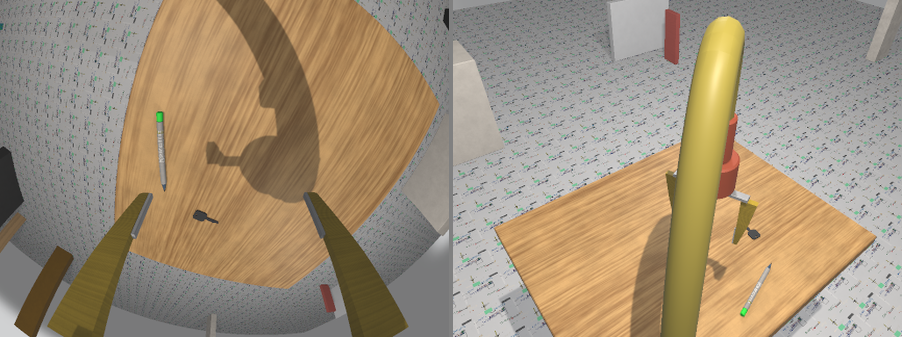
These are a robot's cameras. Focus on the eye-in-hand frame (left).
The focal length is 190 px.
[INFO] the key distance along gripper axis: 16 cm
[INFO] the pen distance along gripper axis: 16 cm
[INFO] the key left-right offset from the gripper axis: left: 5 cm
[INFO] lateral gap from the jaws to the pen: left: 10 cm
